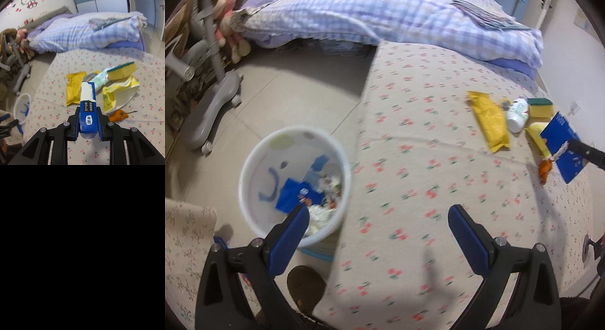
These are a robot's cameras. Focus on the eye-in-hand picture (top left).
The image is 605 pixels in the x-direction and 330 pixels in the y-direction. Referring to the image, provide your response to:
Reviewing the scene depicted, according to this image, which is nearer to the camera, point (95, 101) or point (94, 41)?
point (95, 101)

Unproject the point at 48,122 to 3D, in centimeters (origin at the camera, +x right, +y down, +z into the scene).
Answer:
(-12.0, 13.3, 22.2)

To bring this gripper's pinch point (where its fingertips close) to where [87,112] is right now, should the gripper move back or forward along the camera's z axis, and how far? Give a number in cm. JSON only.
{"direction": "back", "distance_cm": 2.9}

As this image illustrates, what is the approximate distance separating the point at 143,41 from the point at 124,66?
0.264 m

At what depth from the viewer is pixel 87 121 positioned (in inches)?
3.40

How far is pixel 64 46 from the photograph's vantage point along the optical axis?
0.543 meters

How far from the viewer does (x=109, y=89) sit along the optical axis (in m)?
0.166

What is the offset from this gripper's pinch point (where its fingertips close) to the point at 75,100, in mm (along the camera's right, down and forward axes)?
(-34, 6, 109)

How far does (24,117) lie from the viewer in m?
0.367

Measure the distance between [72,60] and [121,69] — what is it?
0.847ft

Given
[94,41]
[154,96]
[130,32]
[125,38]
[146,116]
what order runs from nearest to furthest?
1. [146,116]
2. [154,96]
3. [130,32]
4. [125,38]
5. [94,41]

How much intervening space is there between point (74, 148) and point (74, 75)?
24.4cm

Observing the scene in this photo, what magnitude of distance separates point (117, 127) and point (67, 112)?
18.9 centimetres

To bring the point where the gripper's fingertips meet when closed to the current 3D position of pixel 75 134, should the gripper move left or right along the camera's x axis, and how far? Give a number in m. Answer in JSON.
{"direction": "left", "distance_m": 0.019}

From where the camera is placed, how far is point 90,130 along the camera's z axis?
7.8cm

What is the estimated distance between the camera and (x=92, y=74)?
0.258m

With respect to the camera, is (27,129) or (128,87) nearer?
(128,87)

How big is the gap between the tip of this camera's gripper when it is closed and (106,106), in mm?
60

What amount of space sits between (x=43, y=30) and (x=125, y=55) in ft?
4.653

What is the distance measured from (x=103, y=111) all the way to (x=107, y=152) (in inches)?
4.68

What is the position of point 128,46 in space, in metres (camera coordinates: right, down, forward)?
(0.206, -0.174, 0.291)

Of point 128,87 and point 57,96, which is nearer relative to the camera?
point 128,87

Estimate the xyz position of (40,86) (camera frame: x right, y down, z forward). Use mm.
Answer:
(-205, 17, 346)

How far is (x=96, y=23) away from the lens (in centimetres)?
32.3

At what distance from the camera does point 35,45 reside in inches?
36.24

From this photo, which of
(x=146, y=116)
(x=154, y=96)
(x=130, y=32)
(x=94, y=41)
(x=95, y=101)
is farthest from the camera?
(x=94, y=41)

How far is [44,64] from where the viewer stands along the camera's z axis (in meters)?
1.078
